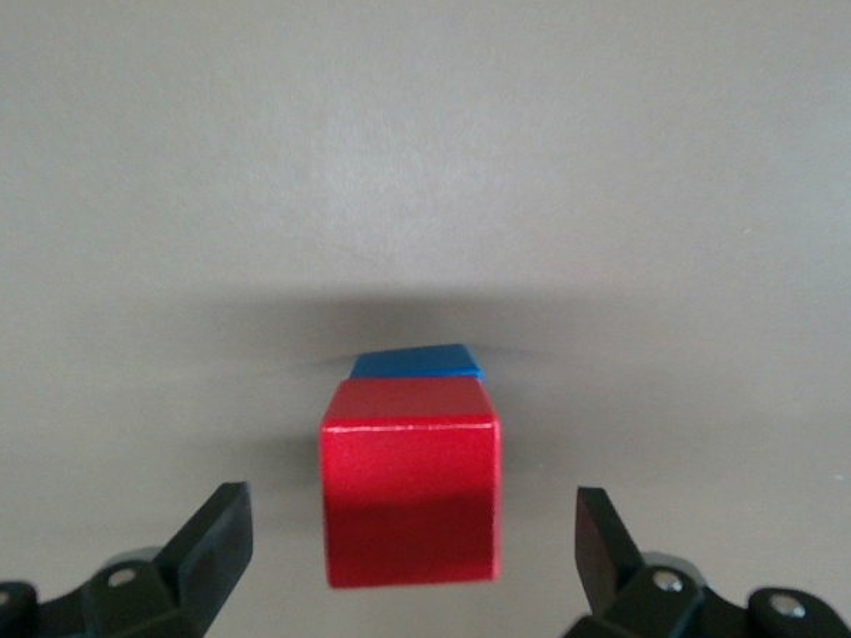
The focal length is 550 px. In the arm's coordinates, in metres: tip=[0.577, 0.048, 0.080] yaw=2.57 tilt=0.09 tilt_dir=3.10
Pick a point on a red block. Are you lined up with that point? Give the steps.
Red block: pixel (410, 495)
Going straight down, the gripper lands at: (418, 498)
Error right in the image ≈ -0.002 m
Error up in the image ≈ 0.007 m
Image right, in the arm's axes = (cos(yaw), sin(yaw)) = (cos(2.57), sin(2.57)) = (-0.841, 0.541)
Image up, in the arm's axes = (-sin(yaw), cos(yaw)) = (-0.541, -0.841)
Move = error right * image right + error up * image up = -0.002 * (-0.841, 0.541) + 0.007 * (-0.541, -0.841) = (-0.002, -0.007) m
New position = tip + move = (0.577, 0.048) + (-0.002, -0.007) = (0.575, 0.041) m
Distance to move = sqrt((-0.002)^2 + (-0.007)^2) = 0.007 m
Lined up (within 0.02 m)? 0.007 < 0.02, so yes
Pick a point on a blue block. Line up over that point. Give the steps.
Blue block: pixel (416, 364)
Going straight down, the gripper lands at: (418, 498)
Error right in the image ≈ 0.001 m
Error up in the image ≈ 0.030 m
Image right, in the arm's axes = (cos(yaw), sin(yaw)) = (cos(2.57), sin(2.57)) = (-0.841, 0.541)
Image up, in the arm's axes = (-sin(yaw), cos(yaw)) = (-0.541, -0.841)
Move = error right * image right + error up * image up = 0.001 * (-0.841, 0.541) + 0.030 * (-0.541, -0.841) = (-0.017, -0.025) m
New position = tip + move = (0.577, 0.048) + (-0.017, -0.025) = (0.560, 0.023) m
Distance to move = sqrt((-0.017)^2 + (-0.025)^2) = 0.030 m
Lined up already (within 0.02 m)? 0.030 >= 0.02, so no
